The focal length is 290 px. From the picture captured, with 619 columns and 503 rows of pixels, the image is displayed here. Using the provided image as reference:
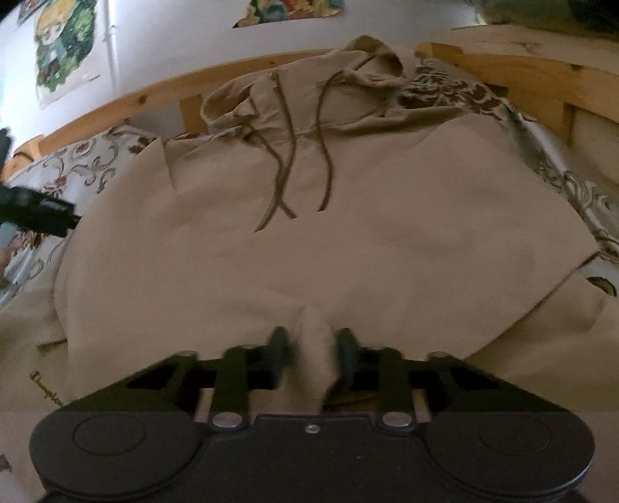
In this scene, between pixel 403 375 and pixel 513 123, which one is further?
pixel 513 123

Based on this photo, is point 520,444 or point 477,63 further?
point 477,63

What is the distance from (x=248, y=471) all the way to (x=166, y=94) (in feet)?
2.114

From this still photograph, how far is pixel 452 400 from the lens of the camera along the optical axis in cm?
6.0

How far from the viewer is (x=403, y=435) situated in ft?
0.162

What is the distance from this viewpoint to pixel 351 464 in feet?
0.139

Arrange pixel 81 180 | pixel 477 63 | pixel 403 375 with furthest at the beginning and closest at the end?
pixel 81 180
pixel 477 63
pixel 403 375

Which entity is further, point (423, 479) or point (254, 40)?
point (254, 40)

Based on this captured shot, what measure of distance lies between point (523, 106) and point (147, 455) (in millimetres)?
481

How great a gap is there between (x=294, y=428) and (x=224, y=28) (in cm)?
68.4

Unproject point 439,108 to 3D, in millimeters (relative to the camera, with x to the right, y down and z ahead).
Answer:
(159, -201, 302)

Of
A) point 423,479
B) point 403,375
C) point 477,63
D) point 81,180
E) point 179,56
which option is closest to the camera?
point 423,479

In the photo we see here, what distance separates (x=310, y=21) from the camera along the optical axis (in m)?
0.444

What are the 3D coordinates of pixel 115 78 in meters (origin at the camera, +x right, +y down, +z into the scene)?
(-0.468, -0.443, 0.448)

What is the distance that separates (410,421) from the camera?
53mm

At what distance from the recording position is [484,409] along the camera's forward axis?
5.3 cm

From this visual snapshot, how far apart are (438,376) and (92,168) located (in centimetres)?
61.9

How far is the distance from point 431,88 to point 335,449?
16.86 inches

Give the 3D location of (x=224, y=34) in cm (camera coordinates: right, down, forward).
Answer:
(-19.0, -49.1, 44.3)

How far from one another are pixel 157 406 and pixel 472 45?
25.26 inches

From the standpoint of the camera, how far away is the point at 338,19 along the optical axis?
1.452ft

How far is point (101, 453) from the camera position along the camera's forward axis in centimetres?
3.5

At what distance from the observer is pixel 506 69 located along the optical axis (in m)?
0.286
